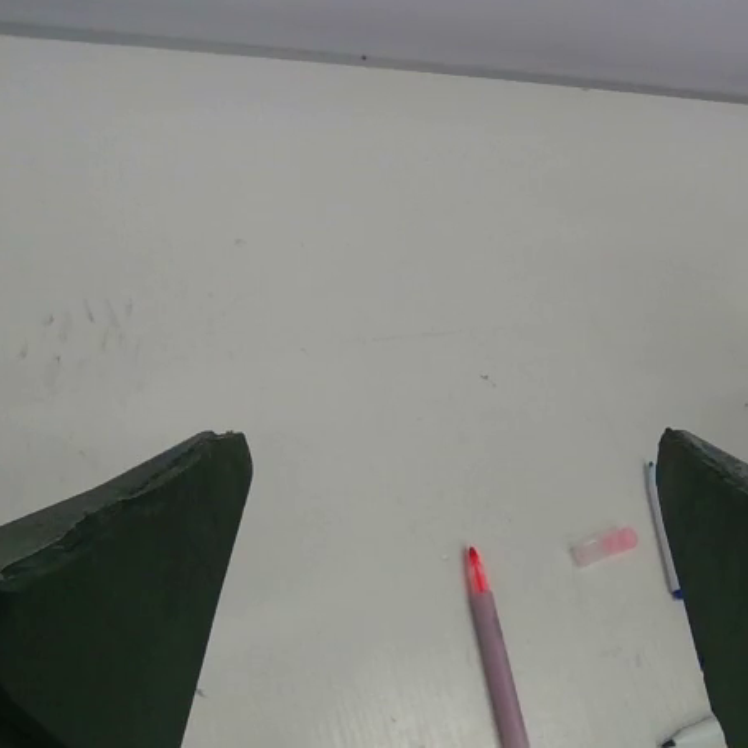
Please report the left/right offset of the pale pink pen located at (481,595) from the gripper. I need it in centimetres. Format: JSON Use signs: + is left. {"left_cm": -1.6}
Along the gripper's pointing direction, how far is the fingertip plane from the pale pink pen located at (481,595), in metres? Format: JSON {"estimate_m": 0.064}
